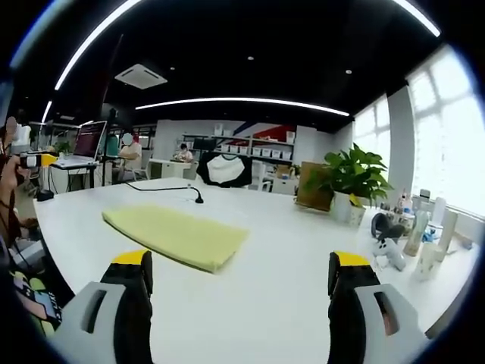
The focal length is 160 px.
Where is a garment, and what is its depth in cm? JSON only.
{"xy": [221, 171], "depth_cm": 131.2}
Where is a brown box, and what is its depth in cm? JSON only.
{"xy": [317, 199], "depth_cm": 81.9}
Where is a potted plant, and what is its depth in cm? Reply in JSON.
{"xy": [356, 170], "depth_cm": 51.2}
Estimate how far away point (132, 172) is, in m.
2.043
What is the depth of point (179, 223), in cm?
41.0
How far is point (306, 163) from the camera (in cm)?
86.5
